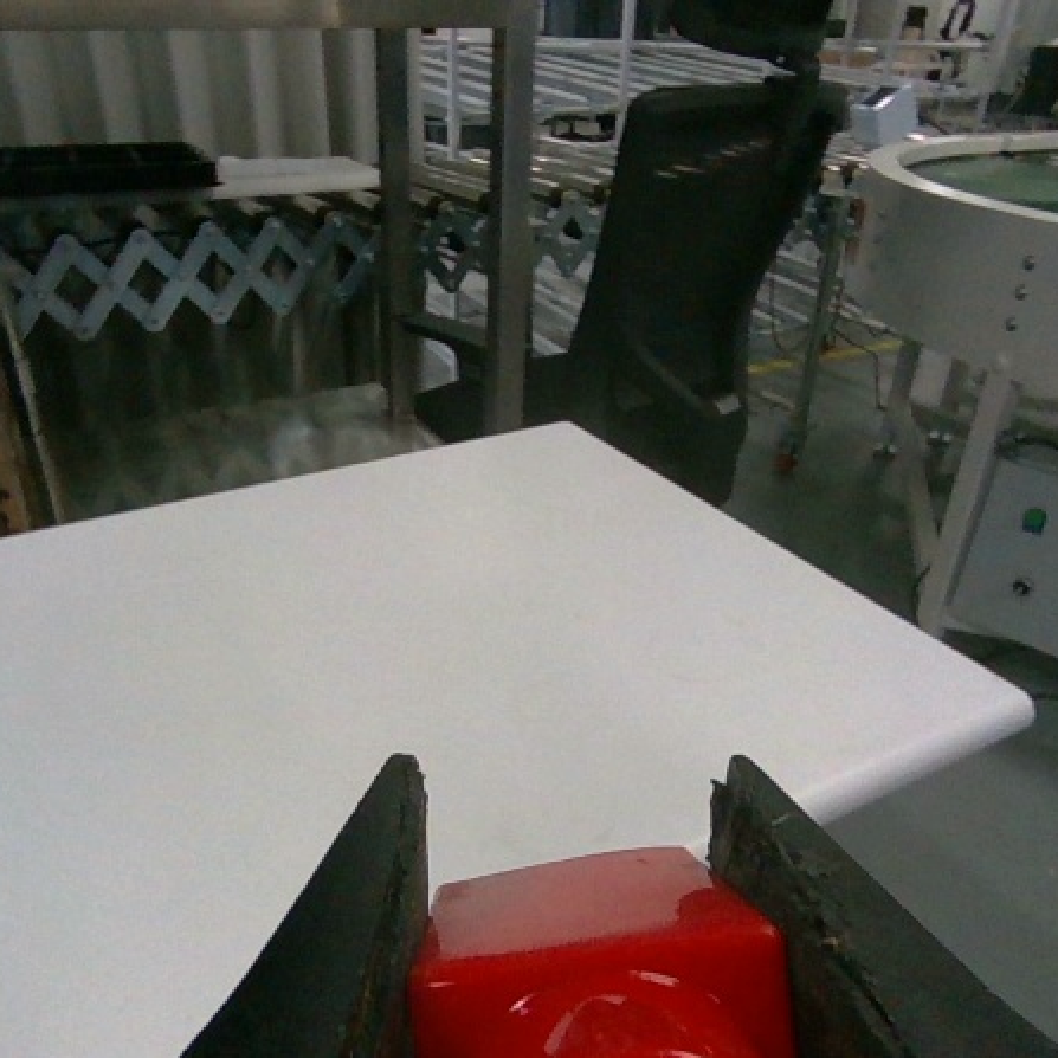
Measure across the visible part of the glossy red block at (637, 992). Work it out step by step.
Physical size ~ 3.2 cm
Opposite edges: (413, 992), (786, 992)
Size in the image = 786 - 413 = 373 px
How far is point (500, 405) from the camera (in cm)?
115.4
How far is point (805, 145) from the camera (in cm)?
122.9
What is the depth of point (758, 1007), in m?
0.080
